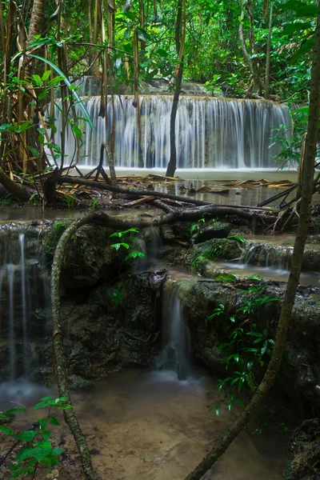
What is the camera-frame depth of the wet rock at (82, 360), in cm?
393.6
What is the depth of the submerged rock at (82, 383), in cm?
374.6
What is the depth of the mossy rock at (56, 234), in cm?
416.0
